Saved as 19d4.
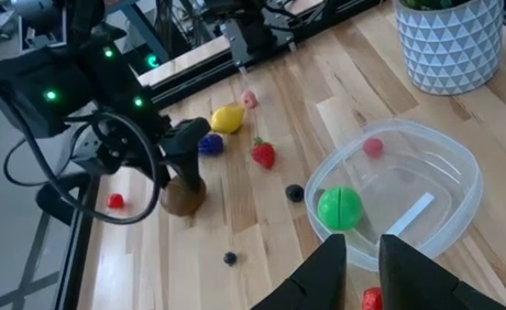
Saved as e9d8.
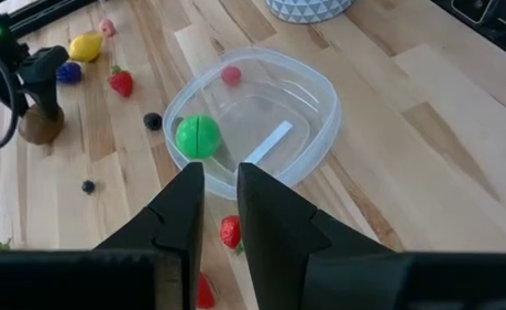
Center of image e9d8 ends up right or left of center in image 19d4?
right
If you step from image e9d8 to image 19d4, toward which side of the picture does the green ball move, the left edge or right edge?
right edge
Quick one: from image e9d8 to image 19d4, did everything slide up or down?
down
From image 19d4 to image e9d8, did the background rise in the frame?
yes
